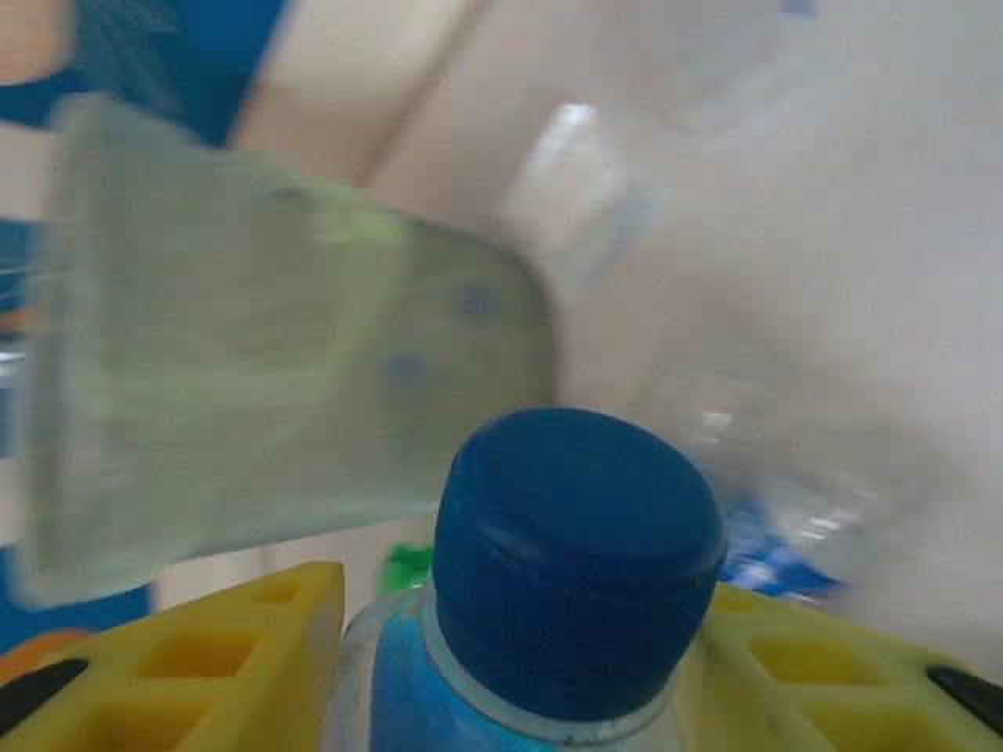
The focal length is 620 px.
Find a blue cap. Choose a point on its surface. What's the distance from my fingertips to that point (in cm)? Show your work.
Where the fingertips would meet: at (507, 596), depth ≈ 9.4 cm
Blue cap: at (580, 531), depth ≈ 6.3 cm
Ahead = object depth − fingertip depth = 6.3 − 9.4 = -3.1 cm
Right of the fingertips ≈ 0.7 cm
Down from the fingertips ≈ -1.8 cm
Straight-line distance = √(ahead² + right² + down²) = √((-3.1)² + 0.7² + (-1.8)²) = 3.7 cm
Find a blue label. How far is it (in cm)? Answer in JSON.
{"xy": [764, 564], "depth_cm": 26.1}
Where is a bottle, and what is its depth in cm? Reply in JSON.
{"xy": [812, 525], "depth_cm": 30.1}
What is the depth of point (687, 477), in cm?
7.4
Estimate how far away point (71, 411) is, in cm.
22.6
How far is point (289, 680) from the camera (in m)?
0.064
